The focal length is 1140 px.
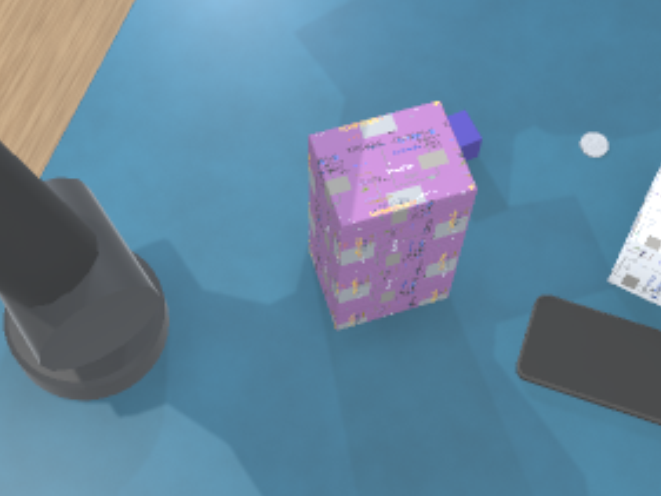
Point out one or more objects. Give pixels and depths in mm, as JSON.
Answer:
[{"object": "phone", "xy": [622, 365], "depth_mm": 854}]

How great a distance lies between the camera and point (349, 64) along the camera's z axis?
976 mm

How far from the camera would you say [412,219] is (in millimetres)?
733

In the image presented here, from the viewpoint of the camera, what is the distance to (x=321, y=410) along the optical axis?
84.6cm

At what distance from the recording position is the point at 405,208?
2.347ft

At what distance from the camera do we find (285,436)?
2.746ft

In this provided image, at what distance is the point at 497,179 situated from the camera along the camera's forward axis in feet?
3.050

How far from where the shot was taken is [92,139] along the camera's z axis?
941 millimetres

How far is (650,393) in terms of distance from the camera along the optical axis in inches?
33.27
